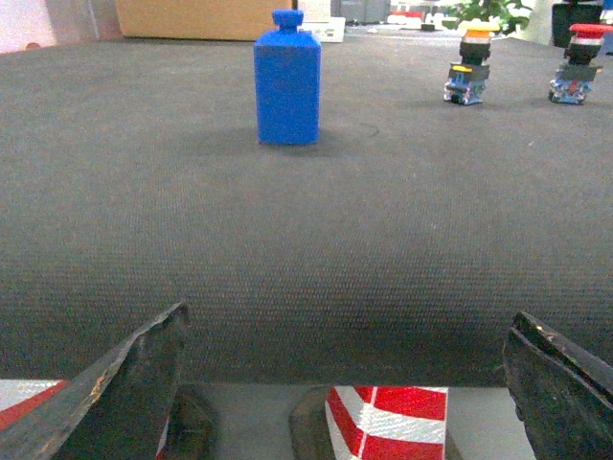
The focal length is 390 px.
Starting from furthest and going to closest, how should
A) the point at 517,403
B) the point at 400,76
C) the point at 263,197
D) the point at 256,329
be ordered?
1. the point at 400,76
2. the point at 263,197
3. the point at 256,329
4. the point at 517,403

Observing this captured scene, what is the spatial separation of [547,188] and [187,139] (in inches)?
10.14

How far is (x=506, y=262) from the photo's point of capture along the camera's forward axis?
179mm

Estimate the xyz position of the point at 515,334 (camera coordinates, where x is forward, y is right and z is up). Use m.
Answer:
(0.096, 0.050, -0.024)

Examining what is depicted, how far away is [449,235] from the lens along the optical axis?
19.1 centimetres

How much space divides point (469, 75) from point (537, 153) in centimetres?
16.5

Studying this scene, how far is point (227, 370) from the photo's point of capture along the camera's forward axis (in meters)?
0.174

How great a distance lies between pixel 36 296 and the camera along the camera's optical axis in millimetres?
171

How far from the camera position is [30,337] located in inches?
6.64

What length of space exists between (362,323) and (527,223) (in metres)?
0.105

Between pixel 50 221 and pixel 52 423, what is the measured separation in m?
0.172

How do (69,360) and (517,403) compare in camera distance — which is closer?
(517,403)

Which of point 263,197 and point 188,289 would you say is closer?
point 188,289

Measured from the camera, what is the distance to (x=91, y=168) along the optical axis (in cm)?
25.5

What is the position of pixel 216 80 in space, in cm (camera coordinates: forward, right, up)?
(52.6, -13.5, 21.8)

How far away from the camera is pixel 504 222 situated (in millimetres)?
201

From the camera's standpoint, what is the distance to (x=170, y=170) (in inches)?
9.94

